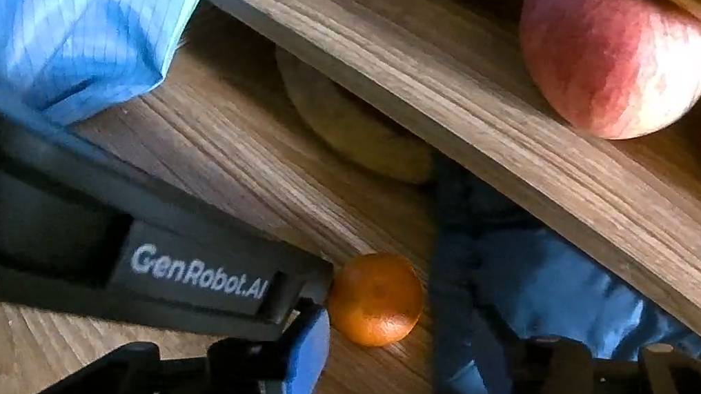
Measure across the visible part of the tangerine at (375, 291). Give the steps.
True size ≈ 3.2 cm
Opposite edges: (375, 254), (375, 348)
Apparent size = 348 − 254 = 94 px
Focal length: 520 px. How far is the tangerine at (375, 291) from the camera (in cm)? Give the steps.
Depth = focal length × true size ÷ apparent size = 520 × 3.2 ÷ 94 = 17.7 cm
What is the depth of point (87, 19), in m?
0.167
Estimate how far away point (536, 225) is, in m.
0.159
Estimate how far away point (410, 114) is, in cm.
16.1
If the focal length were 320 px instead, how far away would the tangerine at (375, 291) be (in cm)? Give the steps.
Depth = focal length × true size ÷ apparent size = 320 × 3.2 ÷ 94 = 10.9 cm
